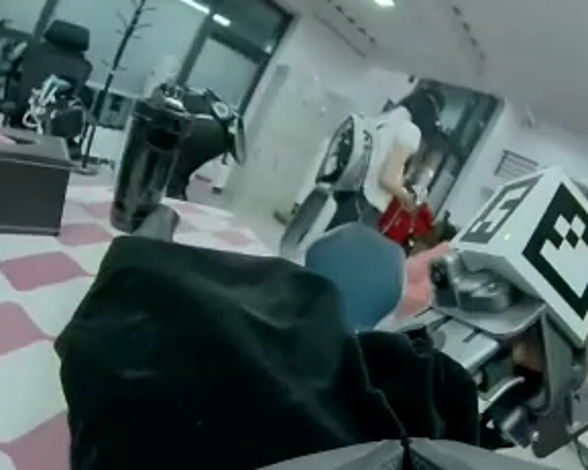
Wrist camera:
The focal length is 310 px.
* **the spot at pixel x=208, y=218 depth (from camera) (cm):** 68.7
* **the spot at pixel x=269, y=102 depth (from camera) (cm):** 391.7
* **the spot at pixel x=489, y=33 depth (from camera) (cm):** 236.8
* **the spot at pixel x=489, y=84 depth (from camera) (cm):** 305.2
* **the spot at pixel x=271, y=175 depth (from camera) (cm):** 419.3
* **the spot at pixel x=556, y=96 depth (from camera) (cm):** 232.7
